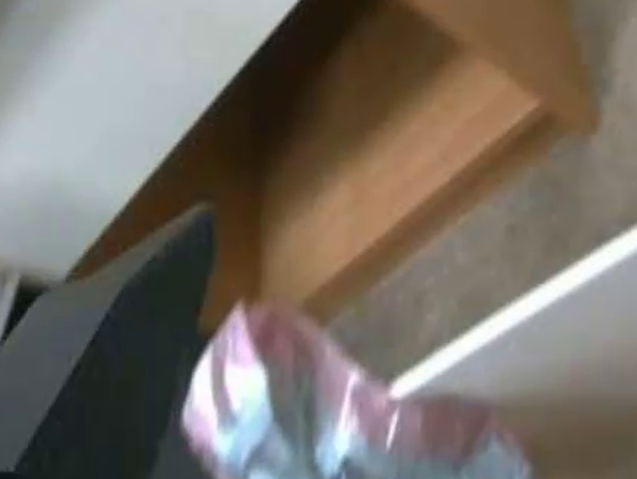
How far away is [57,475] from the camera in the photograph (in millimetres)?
86

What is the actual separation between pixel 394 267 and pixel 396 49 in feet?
0.541

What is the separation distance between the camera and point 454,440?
0.961ft

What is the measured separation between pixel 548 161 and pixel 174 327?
1.794ft

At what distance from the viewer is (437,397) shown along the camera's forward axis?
0.303 metres

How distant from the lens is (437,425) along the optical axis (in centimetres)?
30.0

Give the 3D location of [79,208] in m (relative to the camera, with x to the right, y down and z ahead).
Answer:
(-0.174, -0.019, 0.575)

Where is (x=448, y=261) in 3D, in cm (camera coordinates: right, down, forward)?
(12.6, 1.6, 67.7)

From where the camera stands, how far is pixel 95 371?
0.307 ft

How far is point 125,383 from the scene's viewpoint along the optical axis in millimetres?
100

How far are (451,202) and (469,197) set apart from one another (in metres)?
0.017

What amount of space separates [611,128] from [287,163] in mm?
359

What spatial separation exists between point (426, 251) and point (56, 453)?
24.75 inches

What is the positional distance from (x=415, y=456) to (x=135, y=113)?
0.291m

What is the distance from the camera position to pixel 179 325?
4.52 inches

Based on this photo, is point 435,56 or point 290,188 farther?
point 290,188

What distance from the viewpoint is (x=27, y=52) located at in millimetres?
455

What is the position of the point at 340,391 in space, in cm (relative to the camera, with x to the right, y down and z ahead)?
(1.1, 4.6, 30.1)

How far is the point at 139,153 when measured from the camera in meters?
0.535
